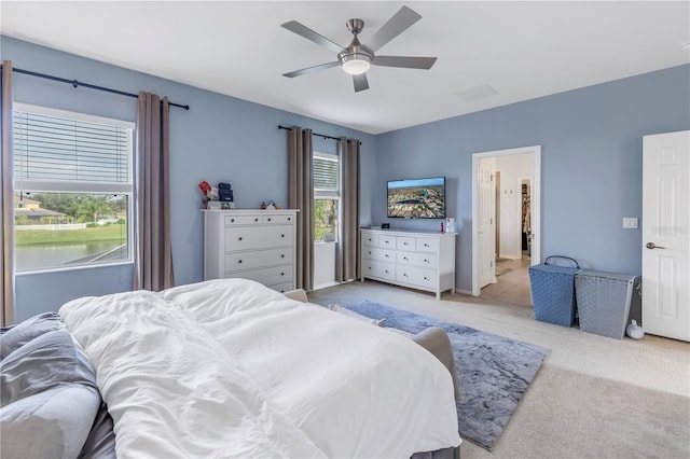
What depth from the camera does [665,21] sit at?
2.42 m

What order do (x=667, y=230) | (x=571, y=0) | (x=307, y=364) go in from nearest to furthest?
(x=307, y=364), (x=571, y=0), (x=667, y=230)

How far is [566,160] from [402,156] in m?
2.46

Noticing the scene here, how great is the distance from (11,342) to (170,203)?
2348 mm

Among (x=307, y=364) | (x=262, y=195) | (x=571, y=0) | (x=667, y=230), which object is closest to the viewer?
(x=307, y=364)

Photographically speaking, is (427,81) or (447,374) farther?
(427,81)

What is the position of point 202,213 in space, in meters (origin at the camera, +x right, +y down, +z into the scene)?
(-1.72, -0.19, 3.79)

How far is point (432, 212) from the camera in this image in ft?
16.9

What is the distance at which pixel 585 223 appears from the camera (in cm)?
378

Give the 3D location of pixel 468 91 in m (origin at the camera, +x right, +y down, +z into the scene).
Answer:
(1.49, -1.67, 3.81)

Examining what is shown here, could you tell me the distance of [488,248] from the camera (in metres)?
5.36

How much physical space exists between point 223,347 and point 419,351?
86 centimetres

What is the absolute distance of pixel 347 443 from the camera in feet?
3.12

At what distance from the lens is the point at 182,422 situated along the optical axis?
2.98 ft

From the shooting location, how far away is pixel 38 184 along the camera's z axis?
2.81 m

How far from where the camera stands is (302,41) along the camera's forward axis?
269 cm

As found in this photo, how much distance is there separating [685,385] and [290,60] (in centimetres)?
418

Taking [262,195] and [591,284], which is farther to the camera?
[262,195]

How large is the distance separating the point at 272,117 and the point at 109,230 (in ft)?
7.91

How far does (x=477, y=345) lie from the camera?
301cm

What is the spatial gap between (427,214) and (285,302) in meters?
3.79

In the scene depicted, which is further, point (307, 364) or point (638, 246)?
point (638, 246)

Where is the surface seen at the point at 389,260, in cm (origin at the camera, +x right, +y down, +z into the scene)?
(74, 51, 525)
